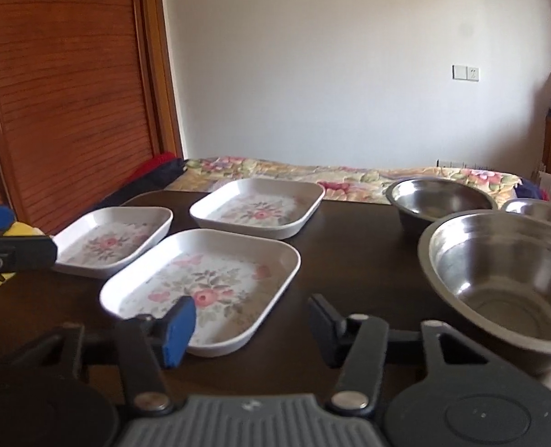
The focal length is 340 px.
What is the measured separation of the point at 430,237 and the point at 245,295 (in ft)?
0.515

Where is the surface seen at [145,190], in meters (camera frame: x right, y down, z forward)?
(-0.461, -0.117, 1.140)

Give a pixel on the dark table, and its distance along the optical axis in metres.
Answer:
[347,253], 0.335 metres

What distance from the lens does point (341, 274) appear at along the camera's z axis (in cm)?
30.1

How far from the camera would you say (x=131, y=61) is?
1136 mm

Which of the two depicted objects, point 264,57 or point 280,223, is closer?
point 280,223

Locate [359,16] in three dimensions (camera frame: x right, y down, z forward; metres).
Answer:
(0.522, -1.243, 1.720)

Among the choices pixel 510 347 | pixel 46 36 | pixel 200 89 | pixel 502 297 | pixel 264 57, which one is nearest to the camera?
pixel 510 347

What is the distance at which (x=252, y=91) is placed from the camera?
84.18 inches

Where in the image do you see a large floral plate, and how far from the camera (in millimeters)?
(205, 285), 298 millimeters

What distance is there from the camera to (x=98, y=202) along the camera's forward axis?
1072mm

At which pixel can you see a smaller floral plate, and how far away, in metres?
(114, 241), 0.389 metres

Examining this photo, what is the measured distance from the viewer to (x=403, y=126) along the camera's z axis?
1.934 meters

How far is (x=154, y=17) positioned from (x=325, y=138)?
4.789ft

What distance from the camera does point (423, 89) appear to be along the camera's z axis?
1.795m

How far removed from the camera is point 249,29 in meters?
1.950

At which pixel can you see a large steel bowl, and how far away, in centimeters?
(520, 280), 23.6 centimeters

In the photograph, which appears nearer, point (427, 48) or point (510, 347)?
point (510, 347)

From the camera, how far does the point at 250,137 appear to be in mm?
2283

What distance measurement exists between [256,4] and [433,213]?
2.062 meters

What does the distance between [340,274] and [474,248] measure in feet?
0.411
